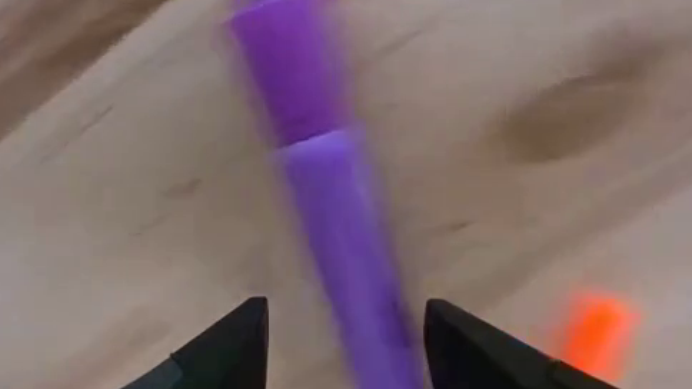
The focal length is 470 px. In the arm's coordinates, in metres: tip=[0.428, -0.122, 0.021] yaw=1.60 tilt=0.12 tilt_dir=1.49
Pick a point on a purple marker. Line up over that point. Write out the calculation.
Purple marker: at (330, 253)
Where the gripper would land: (351, 314)
Error right in the image ≈ -0.005 m
Error up in the image ≈ 0.016 m
Image right, in the arm's axes = (cos(yaw), sin(yaw)) = (cos(1.60), sin(1.60)) = (-0.029, 1.000)
Image up, in the arm's axes = (-sin(yaw), cos(yaw)) = (-1.000, -0.029)
Move = error right × image right + error up × image up = -0.005 × (-0.029, 1.000) + 0.016 × (-1.000, -0.029) = (-0.016, -0.005) m
New position = tip + move = (0.428, -0.122) + (-0.016, -0.005) = (0.412, -0.127) m
Distance to move = √((-0.016)² + (-0.005)²) = 0.017 m
Already lined up (within 0.02 m)? 0.017 < 0.02, so yes
